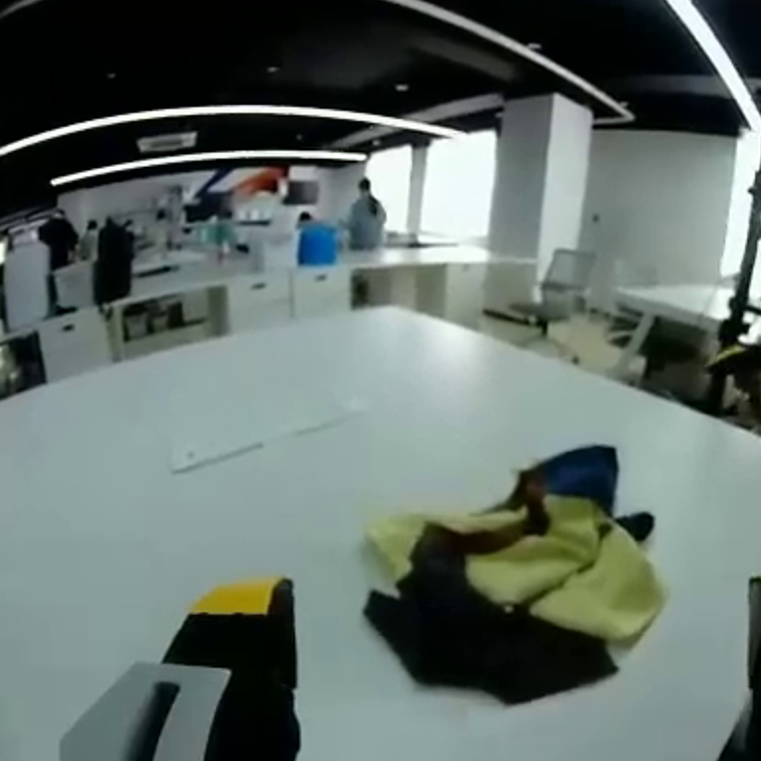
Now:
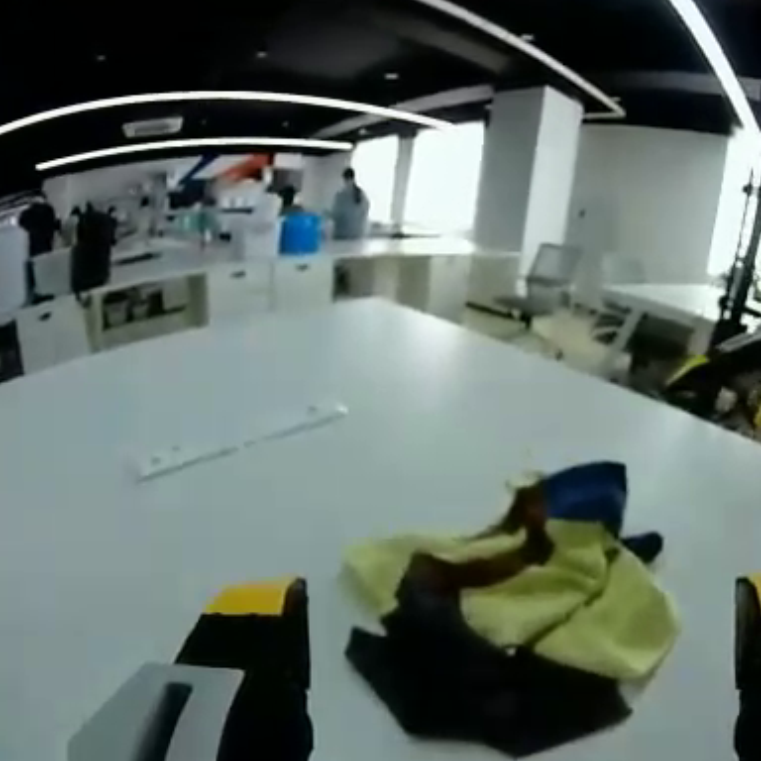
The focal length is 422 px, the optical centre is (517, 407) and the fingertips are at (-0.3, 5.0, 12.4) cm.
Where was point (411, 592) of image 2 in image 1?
[423, 557]
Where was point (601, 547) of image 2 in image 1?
[593, 523]
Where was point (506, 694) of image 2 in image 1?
[504, 649]
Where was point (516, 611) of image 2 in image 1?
[515, 574]
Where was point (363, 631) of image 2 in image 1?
[380, 593]
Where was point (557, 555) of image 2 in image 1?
[554, 528]
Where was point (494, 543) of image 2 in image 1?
[498, 518]
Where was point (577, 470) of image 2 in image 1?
[572, 454]
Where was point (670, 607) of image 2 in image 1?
[657, 577]
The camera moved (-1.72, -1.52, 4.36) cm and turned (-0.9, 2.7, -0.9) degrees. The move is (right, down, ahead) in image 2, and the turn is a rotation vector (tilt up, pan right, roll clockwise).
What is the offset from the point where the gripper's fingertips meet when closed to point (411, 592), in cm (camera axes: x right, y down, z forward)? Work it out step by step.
Same point in image 1: (423, 557)
Lens distortion: too large to triangulate
Estimated depth ≈ 25.4 cm
Right of the camera ≈ -7.0 cm
Down from the camera ≈ 12.3 cm
Offset = (right, down, depth) - fingertips = (-7.0, 12.3, 25.4) - (-0.3, 5.0, 12.4) = (-6.7, 7.3, 13.0) cm
If I closed now, would that point be between the fingertips? no
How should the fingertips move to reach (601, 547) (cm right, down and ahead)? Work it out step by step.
Same point in image 1: (593, 523)
Lens distortion: too large to triangulate
Estimated depth ≈ 31.1 cm
Right of the camera ≈ 6.5 cm
Down from the camera ≈ 10.9 cm
Offset = (right, down, depth) - fingertips = (6.5, 10.9, 31.1) - (-0.3, 5.0, 12.4) = (6.8, 5.9, 18.7) cm
If I closed now, would that point be between the fingertips? no
